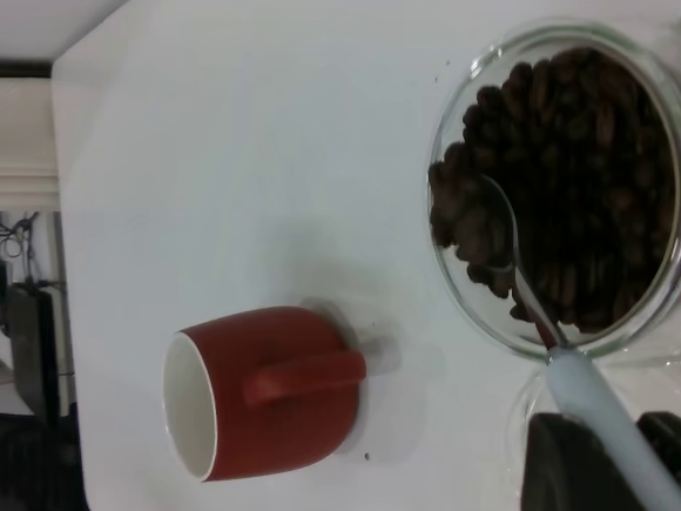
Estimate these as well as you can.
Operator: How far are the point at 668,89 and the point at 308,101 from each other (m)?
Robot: It comes to 0.276 m.
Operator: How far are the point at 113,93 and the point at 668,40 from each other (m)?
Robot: It comes to 0.610 m.
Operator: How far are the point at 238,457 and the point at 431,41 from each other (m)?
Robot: It comes to 0.224 m.
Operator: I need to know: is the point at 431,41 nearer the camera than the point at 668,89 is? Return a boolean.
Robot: false
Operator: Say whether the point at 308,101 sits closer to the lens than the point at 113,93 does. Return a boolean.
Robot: true
